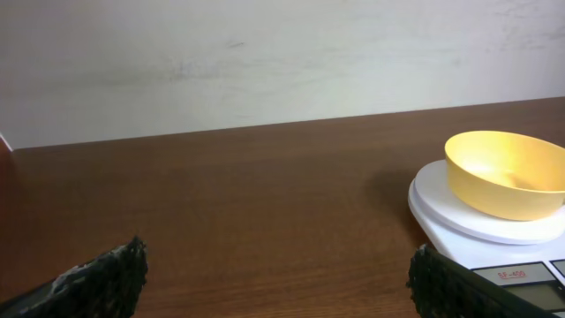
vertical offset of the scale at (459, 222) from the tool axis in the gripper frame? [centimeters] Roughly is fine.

down: 11 cm

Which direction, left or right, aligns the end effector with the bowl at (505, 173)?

right

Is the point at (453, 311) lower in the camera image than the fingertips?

yes

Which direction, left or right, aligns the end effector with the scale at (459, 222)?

right

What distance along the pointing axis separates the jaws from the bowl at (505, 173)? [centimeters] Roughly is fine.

approx. 22 cm

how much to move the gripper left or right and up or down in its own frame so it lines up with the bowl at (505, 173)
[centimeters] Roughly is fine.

right: 26 cm / down: 9 cm

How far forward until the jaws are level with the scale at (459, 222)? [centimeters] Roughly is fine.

approx. 16 cm

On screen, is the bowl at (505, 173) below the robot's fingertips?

no

